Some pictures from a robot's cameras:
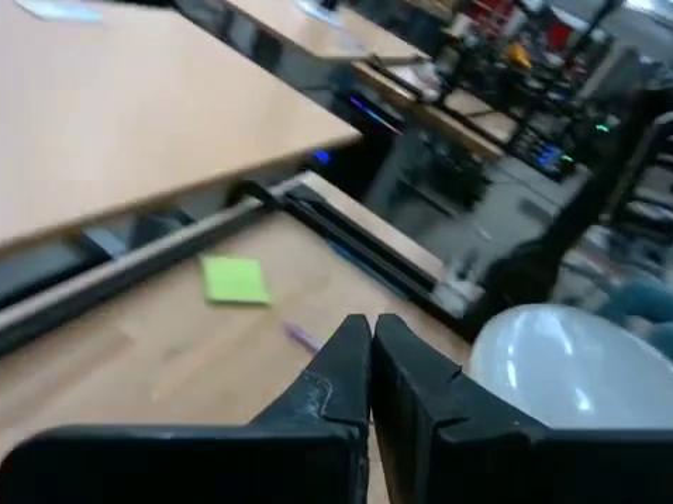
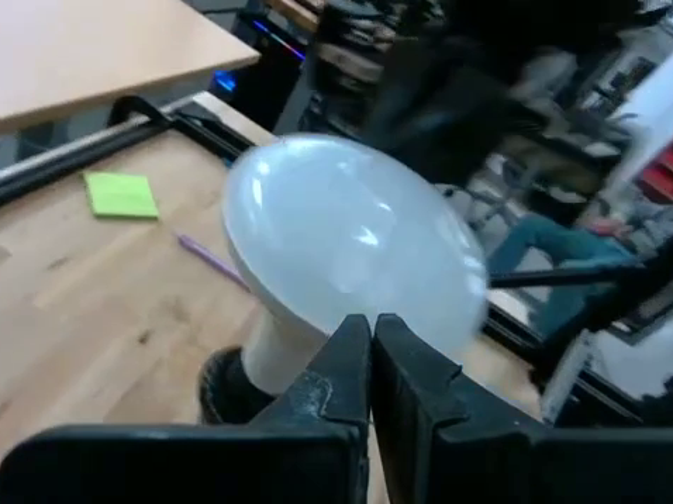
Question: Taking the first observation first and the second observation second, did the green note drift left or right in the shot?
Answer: left

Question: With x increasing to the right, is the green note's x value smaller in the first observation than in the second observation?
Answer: no

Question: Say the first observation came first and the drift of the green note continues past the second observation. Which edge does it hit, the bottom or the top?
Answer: the top

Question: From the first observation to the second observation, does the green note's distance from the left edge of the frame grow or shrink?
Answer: shrink

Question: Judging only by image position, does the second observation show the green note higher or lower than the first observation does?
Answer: higher

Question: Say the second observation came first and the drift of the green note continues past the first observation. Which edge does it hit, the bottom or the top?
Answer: the bottom

